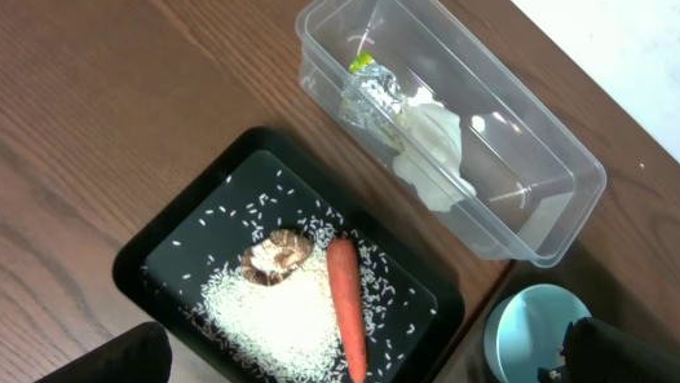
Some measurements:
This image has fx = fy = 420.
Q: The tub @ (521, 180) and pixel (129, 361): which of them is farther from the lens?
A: the tub @ (521, 180)
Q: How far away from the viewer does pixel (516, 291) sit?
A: 0.452 m
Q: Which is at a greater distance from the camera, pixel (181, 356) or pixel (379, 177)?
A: pixel (379, 177)
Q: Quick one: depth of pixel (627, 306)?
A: 0.479 m
